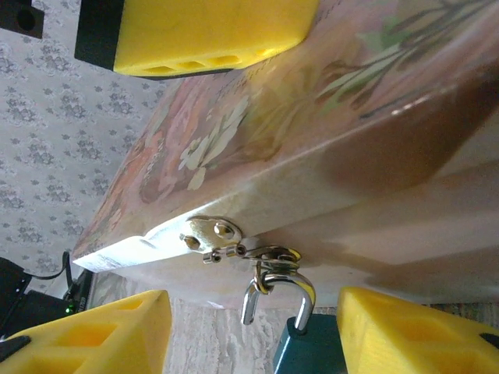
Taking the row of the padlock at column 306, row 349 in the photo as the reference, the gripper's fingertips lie above it.
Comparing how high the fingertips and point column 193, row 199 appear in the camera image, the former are lower.
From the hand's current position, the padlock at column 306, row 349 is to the right.
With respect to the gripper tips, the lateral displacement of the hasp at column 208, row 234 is 0.5 inches left.
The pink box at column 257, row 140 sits 2.1 inches from the gripper's fingertips.
